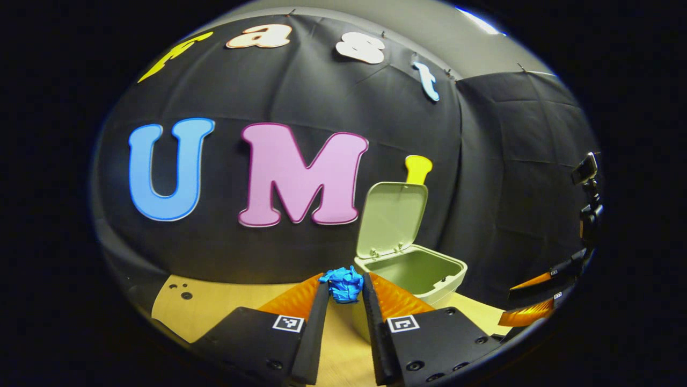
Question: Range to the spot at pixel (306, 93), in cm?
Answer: 38.9 cm

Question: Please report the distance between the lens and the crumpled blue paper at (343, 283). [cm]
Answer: 12.2 cm

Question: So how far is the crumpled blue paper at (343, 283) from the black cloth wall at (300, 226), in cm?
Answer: 37.3 cm

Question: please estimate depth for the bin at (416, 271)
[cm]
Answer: 39.3 cm

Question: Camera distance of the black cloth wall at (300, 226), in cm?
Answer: 47.3 cm

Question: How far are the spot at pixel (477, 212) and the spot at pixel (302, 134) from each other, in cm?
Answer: 86.5 cm

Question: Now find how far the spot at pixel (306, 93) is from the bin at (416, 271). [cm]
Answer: 63.2 cm

